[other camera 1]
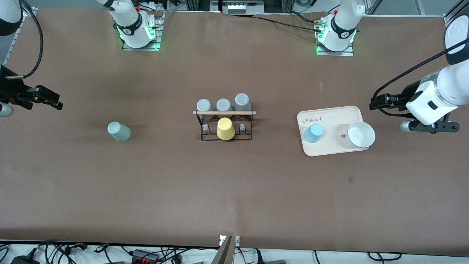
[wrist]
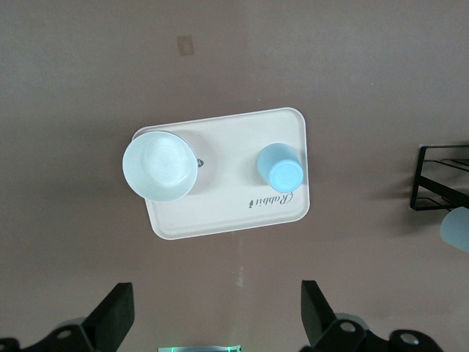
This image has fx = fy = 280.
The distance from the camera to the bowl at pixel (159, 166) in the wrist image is twenty inches.
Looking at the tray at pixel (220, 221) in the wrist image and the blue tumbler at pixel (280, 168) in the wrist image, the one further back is the tray.
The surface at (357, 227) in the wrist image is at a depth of twenty-three inches.
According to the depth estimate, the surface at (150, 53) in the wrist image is eighteen inches from the camera.
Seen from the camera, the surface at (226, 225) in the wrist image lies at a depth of twenty-two inches.
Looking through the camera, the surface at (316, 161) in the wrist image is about twenty-one inches away.
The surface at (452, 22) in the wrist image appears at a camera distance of nineteen inches.
